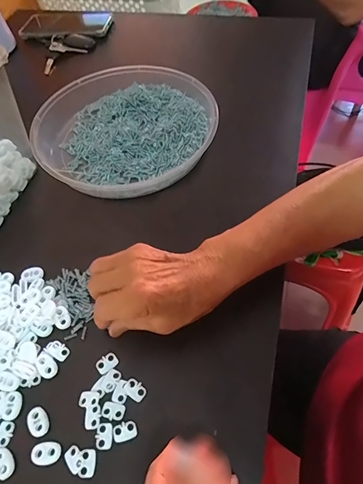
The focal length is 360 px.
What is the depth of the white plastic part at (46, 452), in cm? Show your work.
Endpoints: (30, 453), (61, 453)
Actual span ≈ 2.4 cm
Span in pixels = 61 − 30 = 31 px
Depth = focal length × actual span ÷ span in pixels = 360 × 2.4 ÷ 31 = 27.9 cm
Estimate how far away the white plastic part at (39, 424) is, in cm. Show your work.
Endpoints: (38, 406), (38, 437)
Actual span ≈ 2.6 cm
Span in pixels = 437 − 406 = 31 px
Depth = focal length × actual span ÷ span in pixels = 360 × 2.6 ÷ 31 = 30.2 cm
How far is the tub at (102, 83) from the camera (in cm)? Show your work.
Endpoints: (29, 129), (217, 129)
Actual span ≈ 24.8 cm
Span in pixels = 217 − 29 = 188 px
Depth = focal length × actual span ÷ span in pixels = 360 × 24.8 ÷ 188 = 47.5 cm
